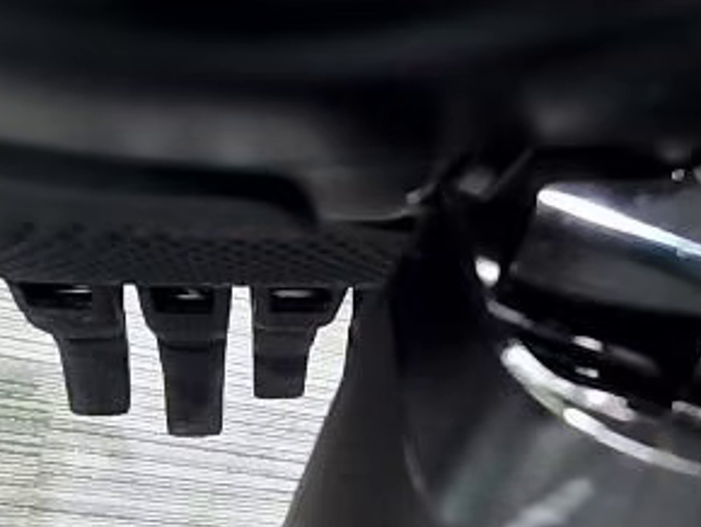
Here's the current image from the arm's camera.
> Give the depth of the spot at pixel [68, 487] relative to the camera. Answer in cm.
52.6 cm.
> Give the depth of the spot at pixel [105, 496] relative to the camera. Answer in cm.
53.4 cm.
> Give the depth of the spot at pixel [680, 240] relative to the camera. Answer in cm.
6.8 cm.
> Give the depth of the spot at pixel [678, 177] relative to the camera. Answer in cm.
6.7 cm.
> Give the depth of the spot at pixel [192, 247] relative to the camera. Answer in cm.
7.8 cm.
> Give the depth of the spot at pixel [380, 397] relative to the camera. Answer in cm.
8.2 cm.
